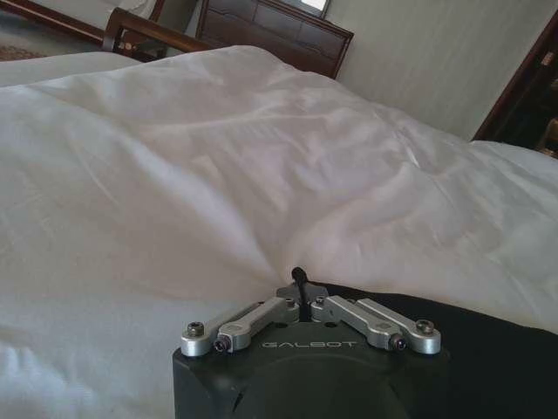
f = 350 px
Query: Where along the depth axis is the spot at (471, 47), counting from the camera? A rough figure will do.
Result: about 120 in
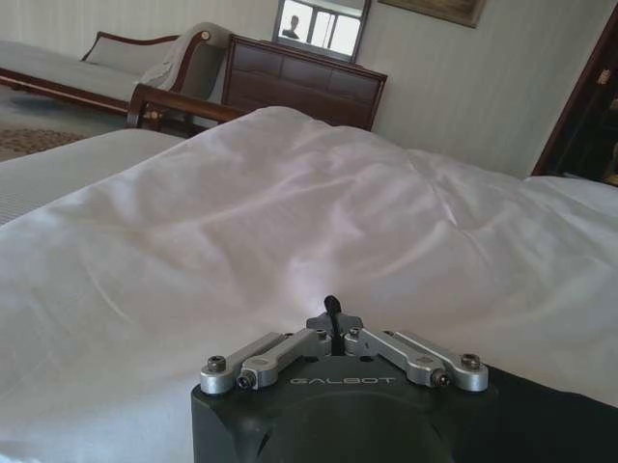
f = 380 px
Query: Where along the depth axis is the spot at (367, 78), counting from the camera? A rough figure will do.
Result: about 108 in
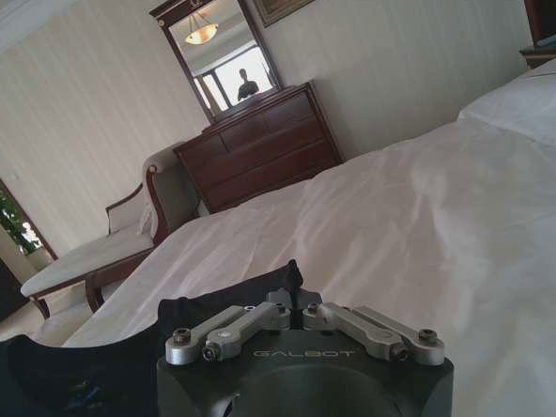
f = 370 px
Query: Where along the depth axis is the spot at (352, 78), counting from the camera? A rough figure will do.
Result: about 117 in
